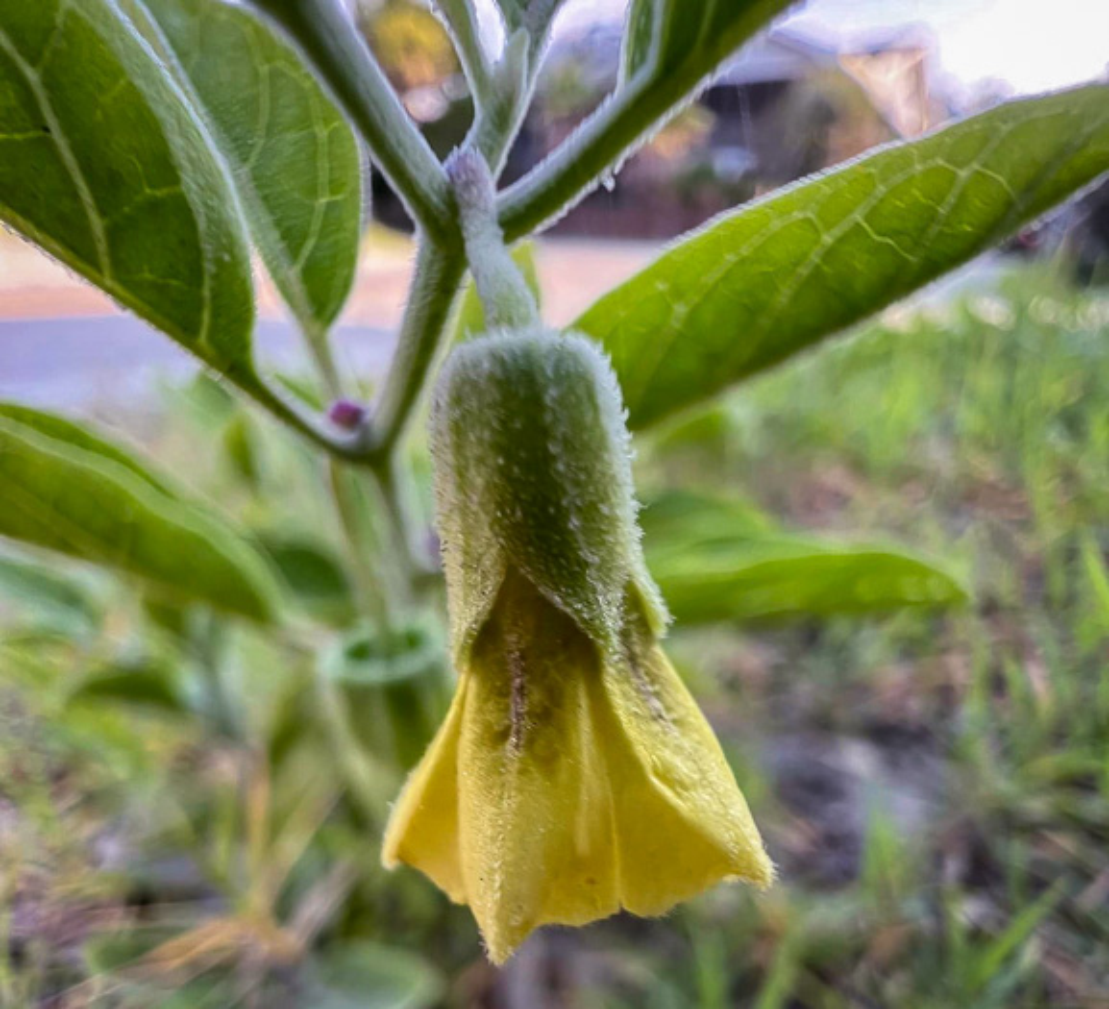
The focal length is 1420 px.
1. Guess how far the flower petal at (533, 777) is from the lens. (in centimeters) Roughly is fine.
~5 centimeters.
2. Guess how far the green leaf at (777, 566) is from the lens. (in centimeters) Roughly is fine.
~8 centimeters.
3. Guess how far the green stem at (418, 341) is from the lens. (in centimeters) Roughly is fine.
~6 centimeters.
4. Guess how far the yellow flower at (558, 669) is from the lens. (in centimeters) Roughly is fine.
~6 centimeters.
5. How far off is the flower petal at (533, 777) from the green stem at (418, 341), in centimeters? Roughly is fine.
~2 centimeters.
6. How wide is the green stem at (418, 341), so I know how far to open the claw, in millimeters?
~2 millimeters.
